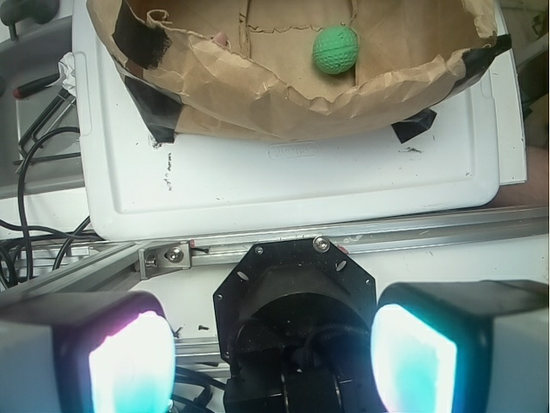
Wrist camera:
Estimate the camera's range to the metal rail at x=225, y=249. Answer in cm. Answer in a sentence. The estimated depth of the metal rail at x=225, y=249 from the camera is 30.6 centimetres.
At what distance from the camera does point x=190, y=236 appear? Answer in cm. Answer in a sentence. The camera sees point x=190, y=236 at a depth of 30.5 centimetres.
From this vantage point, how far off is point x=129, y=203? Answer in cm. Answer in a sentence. From the lens, point x=129, y=203 is about 30.3 centimetres away.
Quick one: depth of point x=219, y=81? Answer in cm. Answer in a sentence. The distance from the camera to point x=219, y=81 is 15.2 centimetres.
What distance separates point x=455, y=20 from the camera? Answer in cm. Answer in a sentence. The depth of point x=455, y=20 is 21.7 centimetres.
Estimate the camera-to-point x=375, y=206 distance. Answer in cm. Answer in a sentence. Point x=375, y=206 has a depth from the camera of 28.8 centimetres.
